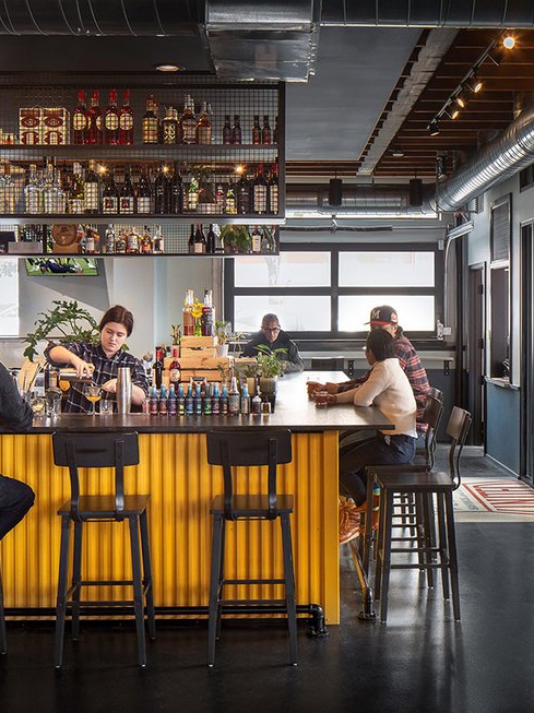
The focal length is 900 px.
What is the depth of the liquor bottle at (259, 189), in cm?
587.5
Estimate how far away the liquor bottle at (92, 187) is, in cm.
606.6
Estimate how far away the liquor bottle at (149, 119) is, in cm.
572.7
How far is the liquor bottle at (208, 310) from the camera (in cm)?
753.5
